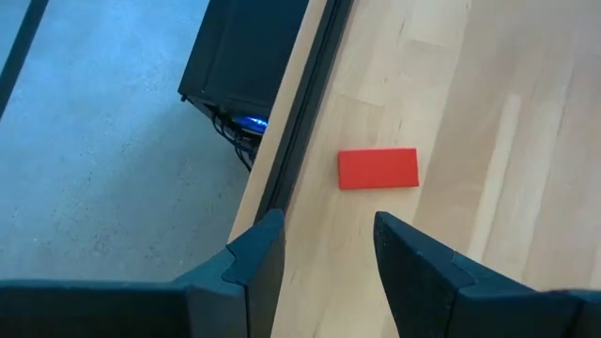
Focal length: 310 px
Along the tool axis, the small red rectangular block at column 372, row 168 sits beyond the tool tip by 13cm.
Measured against the claw, the small red rectangular block at column 372, row 168 lies right.
